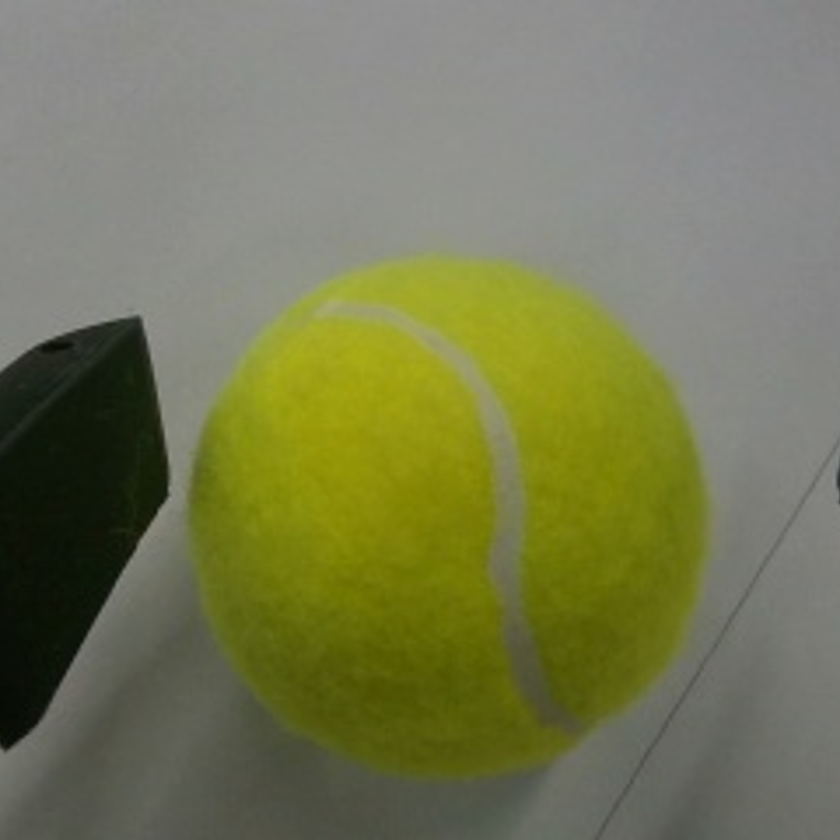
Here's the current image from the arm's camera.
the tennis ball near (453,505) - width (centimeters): 5.8
